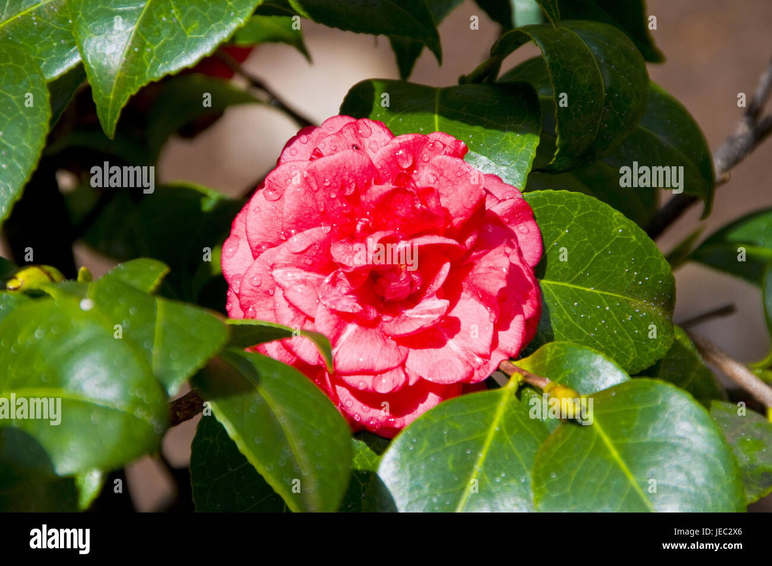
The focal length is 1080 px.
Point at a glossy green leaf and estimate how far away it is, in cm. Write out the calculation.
Position in the image: (638, 457)
Endpoints: (535, 462), (731, 453)
Apparent size = sqrt((731 - 535)^2 + (462 - 453)^2) = 196 px
True size ≈ 5.0 cm
Depth = focal length * true size / apparent size = 1080 * 5.0 / 196 = 27.6 cm
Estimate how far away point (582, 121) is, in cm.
32.0
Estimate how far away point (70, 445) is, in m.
0.240
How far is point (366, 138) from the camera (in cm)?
30.6
